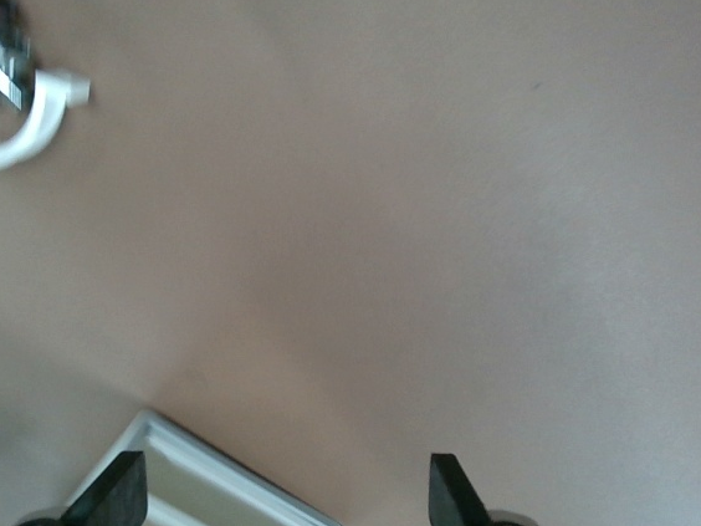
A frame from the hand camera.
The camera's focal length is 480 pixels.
Query: Which way is the thin white handle at (61, 90) from the fingertips, left or right, and how far?
Result: 6.5 in to the left.
Query: In the wrist-mounted camera's picture, how far above or below the tool's aim does the thin white handle at (61, 90) appear?
Result: 7.5 in up.
Query: how far away is the thin white handle at (61, 90) from the camera in this shot
Result: 12.9 in.
